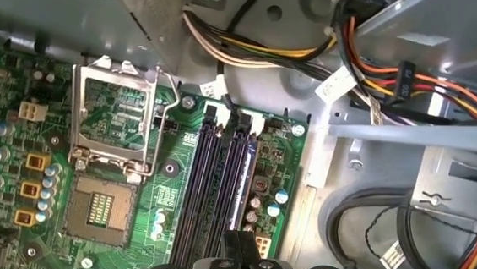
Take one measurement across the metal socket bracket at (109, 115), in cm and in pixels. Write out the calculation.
Actual size ≈ 5.4 cm
Endpoints: (73, 112), (165, 120)
Size in pixels = √((165 - 73)² + (120 - 112)²) = 92 px
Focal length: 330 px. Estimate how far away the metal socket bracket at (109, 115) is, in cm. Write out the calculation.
Distance = focal length × actual size / size in pixels = 330 × 5.4 / 92 = 19.4 cm
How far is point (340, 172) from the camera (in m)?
0.231
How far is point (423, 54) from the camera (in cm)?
17.4
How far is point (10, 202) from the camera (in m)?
0.213
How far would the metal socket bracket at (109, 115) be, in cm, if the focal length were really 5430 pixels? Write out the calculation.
Distance = focal length × actual size / size in pixels = 5430 × 5.4 / 92 = 318.7 cm
